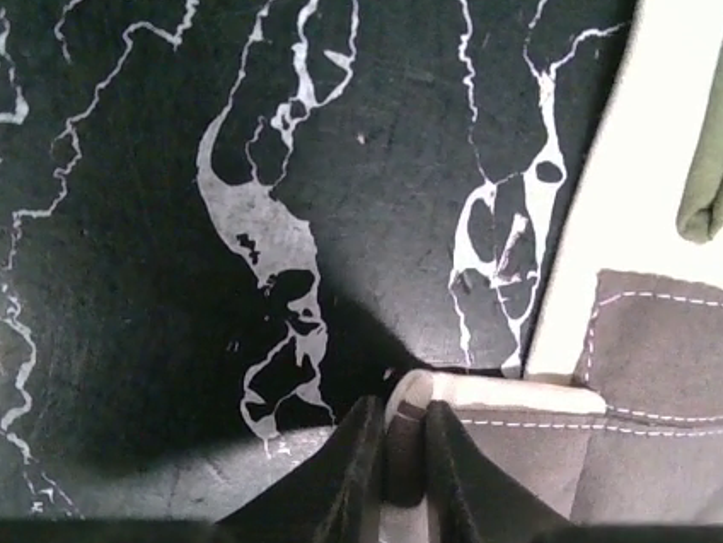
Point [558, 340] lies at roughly 15.9 cm from the camera.
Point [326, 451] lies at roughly 10.6 cm from the camera.
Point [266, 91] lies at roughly 12.4 cm from the camera.
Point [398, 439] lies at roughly 14.6 cm from the camera.
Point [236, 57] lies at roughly 12.1 cm from the camera.
